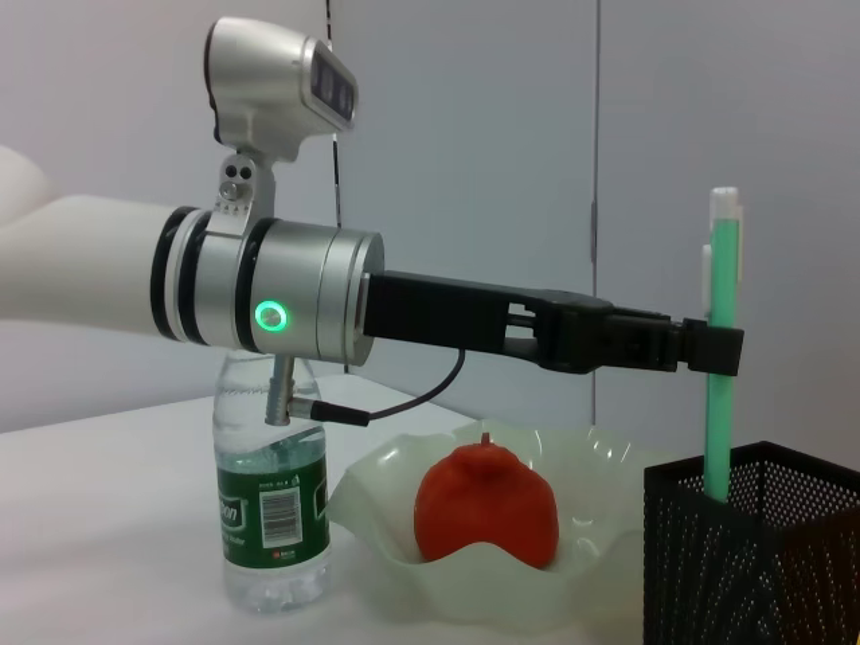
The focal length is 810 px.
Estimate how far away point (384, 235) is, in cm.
88.3
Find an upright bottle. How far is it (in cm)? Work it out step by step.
Location: (272, 505)
Opposite edges: (217, 484), (325, 478)
Apparent size = √((325 − 217)² + (484 − 478)²) = 108 px
Actual size ≈ 5.6 cm
Distance from the camera = focal length × actual size ÷ apparent size = 810 × 5.6 ÷ 108 = 42.0 cm
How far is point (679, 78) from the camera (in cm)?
56.0
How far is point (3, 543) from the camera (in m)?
0.542
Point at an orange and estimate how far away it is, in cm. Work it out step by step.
Location: (485, 508)
Opposite edges: (416, 494), (556, 503)
Apparent size = √((556 − 416)² + (503 − 494)²) = 140 px
Actual size ≈ 8.3 cm
Distance from the camera = focal length × actual size ÷ apparent size = 810 × 8.3 ÷ 140 = 48.0 cm
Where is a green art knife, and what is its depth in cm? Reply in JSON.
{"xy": [726, 276], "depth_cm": 32.4}
